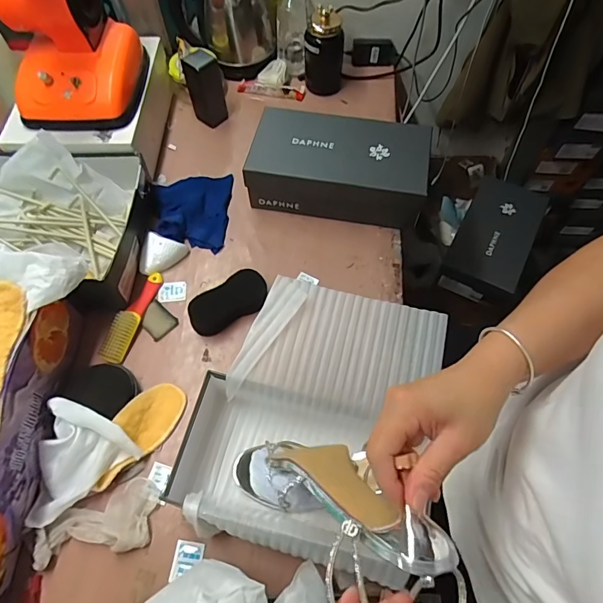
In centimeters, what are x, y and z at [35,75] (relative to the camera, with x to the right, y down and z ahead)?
(-42.0, -35.6, 67.7)

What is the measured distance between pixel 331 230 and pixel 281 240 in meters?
0.09

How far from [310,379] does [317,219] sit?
343mm

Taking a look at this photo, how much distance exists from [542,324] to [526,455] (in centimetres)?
10.2

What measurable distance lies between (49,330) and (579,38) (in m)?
1.11

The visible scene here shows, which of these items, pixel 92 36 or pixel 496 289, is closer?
pixel 92 36

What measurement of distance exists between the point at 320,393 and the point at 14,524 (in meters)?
0.40

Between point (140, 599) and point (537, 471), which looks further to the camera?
point (140, 599)

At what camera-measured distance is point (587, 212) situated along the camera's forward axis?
1.40 metres

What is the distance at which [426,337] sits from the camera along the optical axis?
1.770ft

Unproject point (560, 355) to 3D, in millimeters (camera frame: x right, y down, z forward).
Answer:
(202, 42, 336)

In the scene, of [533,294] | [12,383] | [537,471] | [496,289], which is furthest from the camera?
[496,289]

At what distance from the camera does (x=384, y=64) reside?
0.96 meters

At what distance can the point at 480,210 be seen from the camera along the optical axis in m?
1.03

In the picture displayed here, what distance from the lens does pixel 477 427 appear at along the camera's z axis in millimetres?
297

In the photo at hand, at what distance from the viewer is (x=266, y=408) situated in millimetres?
595

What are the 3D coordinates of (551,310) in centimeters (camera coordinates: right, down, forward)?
(19.9, 0.7, 34.1)

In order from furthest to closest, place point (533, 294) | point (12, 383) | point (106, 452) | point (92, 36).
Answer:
1. point (92, 36)
2. point (106, 452)
3. point (12, 383)
4. point (533, 294)

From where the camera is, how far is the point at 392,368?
0.53 m

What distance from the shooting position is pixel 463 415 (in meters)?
0.30

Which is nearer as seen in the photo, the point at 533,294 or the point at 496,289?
the point at 533,294

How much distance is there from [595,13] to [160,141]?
0.89 meters

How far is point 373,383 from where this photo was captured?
0.53 metres
